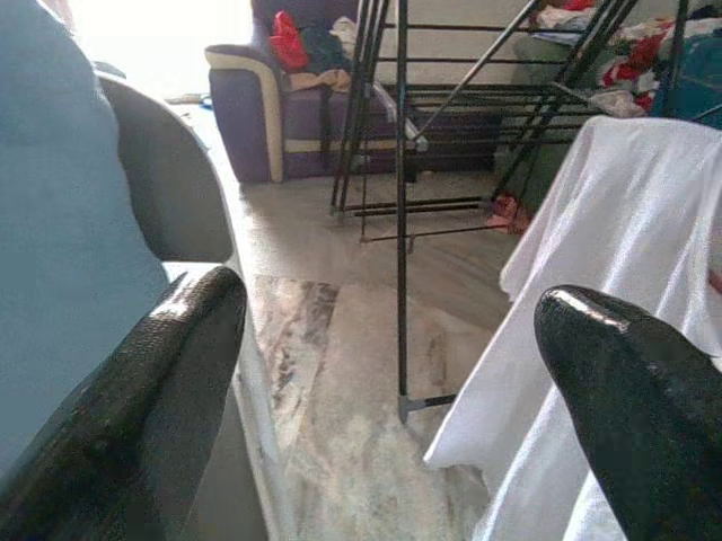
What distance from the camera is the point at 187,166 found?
1.379 feet

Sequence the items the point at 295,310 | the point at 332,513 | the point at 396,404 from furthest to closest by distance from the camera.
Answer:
the point at 295,310 > the point at 396,404 > the point at 332,513

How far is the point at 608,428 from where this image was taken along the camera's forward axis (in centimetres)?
7.7

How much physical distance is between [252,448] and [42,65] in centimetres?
39.0

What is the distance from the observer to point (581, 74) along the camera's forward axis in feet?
3.460

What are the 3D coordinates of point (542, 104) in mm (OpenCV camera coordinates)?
(457, -429, 1160)

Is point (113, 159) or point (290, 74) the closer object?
point (113, 159)

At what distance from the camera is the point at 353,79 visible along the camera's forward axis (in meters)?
1.002

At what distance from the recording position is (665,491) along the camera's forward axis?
0.211 ft

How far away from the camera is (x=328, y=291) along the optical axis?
1.212m

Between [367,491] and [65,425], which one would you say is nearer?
[65,425]

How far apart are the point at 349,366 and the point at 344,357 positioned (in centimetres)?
2.8

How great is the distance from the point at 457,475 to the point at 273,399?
0.393 metres

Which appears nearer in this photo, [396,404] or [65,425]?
[65,425]

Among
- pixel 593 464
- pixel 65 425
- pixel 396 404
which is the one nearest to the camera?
pixel 65 425

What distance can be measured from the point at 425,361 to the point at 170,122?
777 mm

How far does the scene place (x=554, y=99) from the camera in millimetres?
1127

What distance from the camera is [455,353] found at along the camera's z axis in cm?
105.6

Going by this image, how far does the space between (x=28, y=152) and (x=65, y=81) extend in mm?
66

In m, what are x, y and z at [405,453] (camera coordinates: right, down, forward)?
(0.079, 0.350, 0.866)

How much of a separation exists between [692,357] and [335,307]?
1106 millimetres

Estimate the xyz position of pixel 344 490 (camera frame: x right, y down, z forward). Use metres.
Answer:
(-0.035, 0.392, 0.806)

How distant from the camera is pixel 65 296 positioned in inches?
14.09
